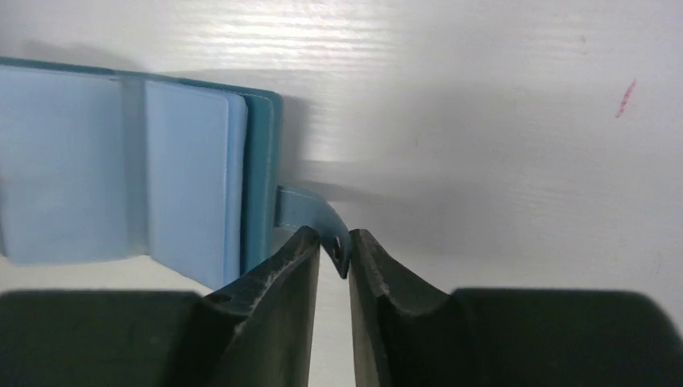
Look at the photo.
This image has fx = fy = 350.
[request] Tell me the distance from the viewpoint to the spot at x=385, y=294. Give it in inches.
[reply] Around 3.0 inches.
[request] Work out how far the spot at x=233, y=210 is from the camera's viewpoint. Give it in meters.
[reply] Around 0.154 meters.
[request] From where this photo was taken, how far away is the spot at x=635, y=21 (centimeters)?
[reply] Around 14.9 centimeters.
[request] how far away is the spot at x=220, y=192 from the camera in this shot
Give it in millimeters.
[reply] Around 154 millimeters.
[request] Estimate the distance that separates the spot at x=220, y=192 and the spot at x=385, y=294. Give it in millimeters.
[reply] Around 102 millimeters.
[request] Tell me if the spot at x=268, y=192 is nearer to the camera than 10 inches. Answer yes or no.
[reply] Yes.
